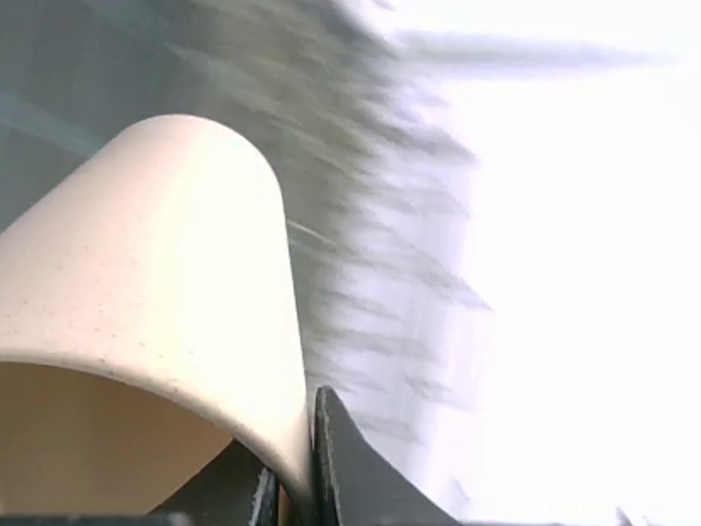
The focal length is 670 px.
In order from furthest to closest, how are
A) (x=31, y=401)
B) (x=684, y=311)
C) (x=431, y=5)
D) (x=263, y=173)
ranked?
(x=431, y=5) → (x=684, y=311) → (x=263, y=173) → (x=31, y=401)

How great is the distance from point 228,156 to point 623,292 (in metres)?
0.722

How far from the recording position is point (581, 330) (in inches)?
32.12

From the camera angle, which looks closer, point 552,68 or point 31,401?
point 31,401

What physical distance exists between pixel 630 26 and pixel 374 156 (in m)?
0.346

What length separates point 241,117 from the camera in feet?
2.196

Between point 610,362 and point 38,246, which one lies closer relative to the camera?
point 38,246

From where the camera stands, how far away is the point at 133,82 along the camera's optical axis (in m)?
0.524

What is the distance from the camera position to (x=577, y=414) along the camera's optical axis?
2.633ft

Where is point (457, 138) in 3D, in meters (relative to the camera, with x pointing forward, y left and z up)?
(0.904, -0.140, 0.163)

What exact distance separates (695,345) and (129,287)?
80.2cm

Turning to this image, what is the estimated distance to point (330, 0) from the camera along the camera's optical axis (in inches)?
32.10

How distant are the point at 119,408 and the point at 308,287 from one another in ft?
2.308

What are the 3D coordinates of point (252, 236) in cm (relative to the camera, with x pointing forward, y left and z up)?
(15.0, 2.2, 0.6)

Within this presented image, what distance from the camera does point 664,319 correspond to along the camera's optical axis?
788 millimetres

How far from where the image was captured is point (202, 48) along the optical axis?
59.9 cm

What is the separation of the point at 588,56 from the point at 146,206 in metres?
0.843

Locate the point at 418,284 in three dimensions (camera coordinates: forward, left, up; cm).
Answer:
(89.1, -8.9, -2.9)

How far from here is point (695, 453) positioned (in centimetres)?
75.6

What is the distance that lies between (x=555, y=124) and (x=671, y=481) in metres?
0.447

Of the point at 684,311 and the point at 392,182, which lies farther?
the point at 392,182

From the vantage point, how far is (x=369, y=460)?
0.321 ft

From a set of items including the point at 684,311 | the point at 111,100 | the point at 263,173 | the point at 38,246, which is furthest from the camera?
the point at 684,311
